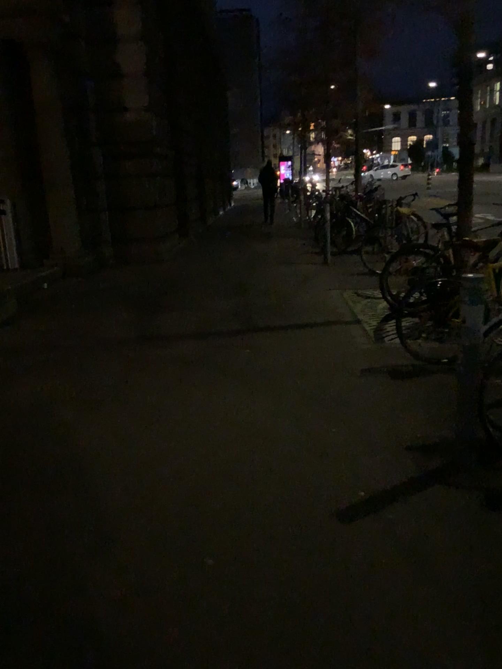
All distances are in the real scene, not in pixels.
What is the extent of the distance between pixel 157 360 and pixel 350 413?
1669 millimetres

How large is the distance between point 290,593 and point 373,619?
294 millimetres

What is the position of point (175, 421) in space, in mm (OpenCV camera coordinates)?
(-446, 559, 3305)

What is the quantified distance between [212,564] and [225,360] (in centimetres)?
231

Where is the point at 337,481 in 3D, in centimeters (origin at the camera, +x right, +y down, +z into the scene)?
(42, 74, 265)

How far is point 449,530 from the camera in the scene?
2.26 metres

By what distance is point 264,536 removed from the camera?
226 centimetres

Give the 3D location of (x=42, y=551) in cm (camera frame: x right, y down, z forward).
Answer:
(-82, 89, 219)

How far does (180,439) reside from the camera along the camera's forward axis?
10.1 feet

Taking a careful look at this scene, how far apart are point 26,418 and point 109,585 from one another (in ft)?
5.54

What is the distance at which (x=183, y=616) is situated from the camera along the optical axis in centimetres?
185

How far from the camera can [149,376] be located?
4020 mm

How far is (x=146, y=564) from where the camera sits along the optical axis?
210 cm

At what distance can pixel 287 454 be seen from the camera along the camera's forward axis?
290 centimetres

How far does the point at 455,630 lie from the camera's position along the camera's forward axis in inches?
69.9

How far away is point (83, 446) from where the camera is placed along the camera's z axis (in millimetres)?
3027

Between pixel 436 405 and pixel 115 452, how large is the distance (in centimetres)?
198

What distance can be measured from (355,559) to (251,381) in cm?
190
